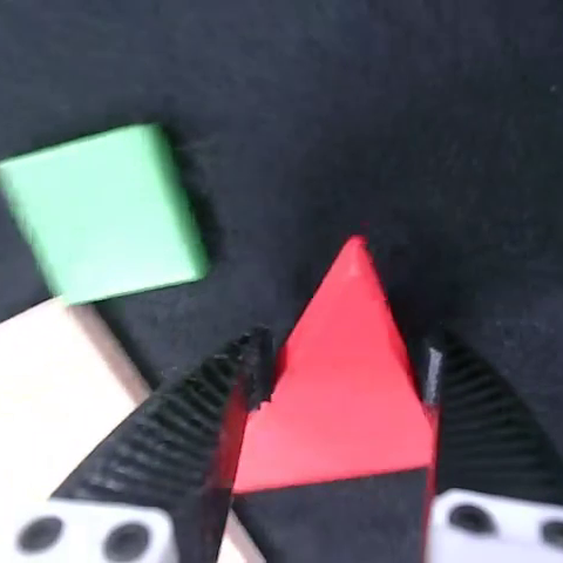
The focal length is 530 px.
Prompt: If I'm looking through this camera, how far away is the red triangle at (x=343, y=416), in metres?
Response: 0.13 m

Prompt: gripper aperture needed for the green square at (x=100, y=208), in metres?
Response: 0.04 m

